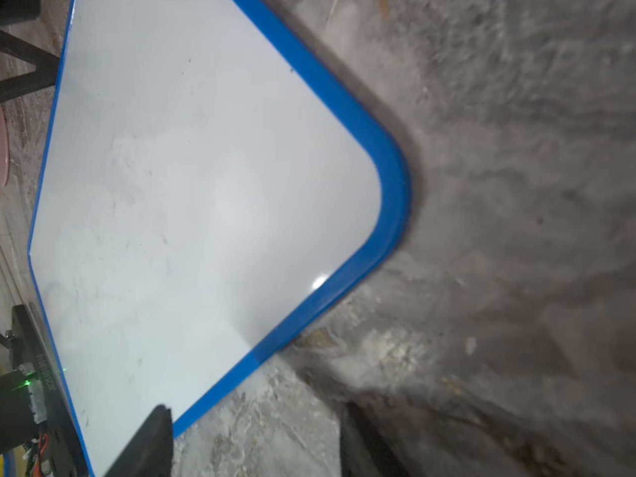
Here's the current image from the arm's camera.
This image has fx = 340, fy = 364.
does the camera sit more than 20 centimetres from point column 479, row 13
Reply YES or NO.
NO.
How far is point column 348, row 47 located from point column 477, row 391 (cm)?
About 8.1 centimetres.
How far off is point column 34, row 102 from whoever took this picture (cm)?
About 22.4 centimetres.
